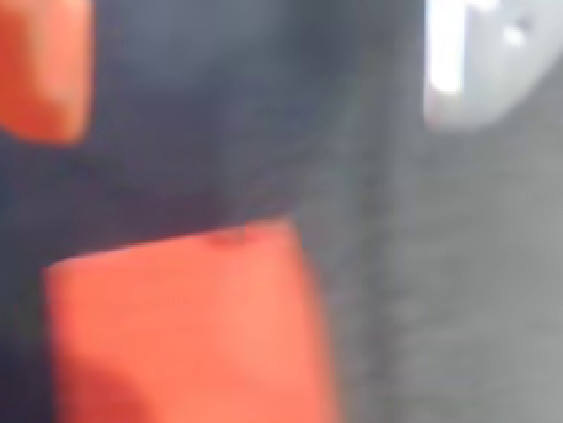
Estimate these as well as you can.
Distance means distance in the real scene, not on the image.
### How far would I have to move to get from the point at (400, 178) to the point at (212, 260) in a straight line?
45 mm

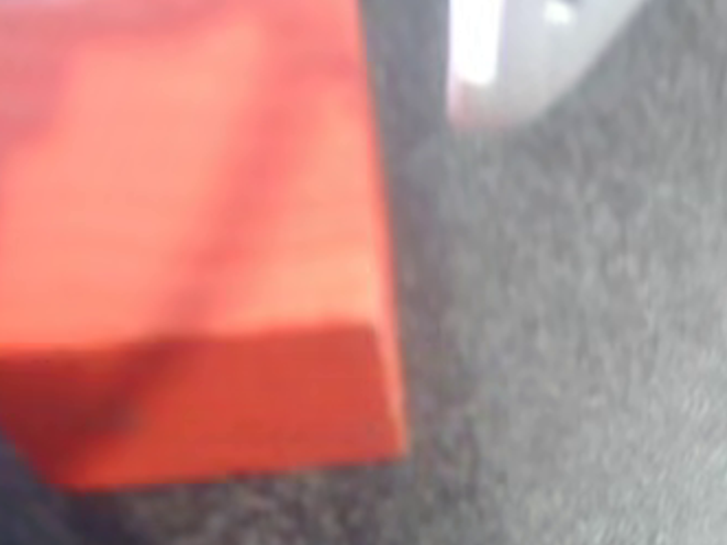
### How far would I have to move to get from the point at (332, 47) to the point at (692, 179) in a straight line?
41 mm

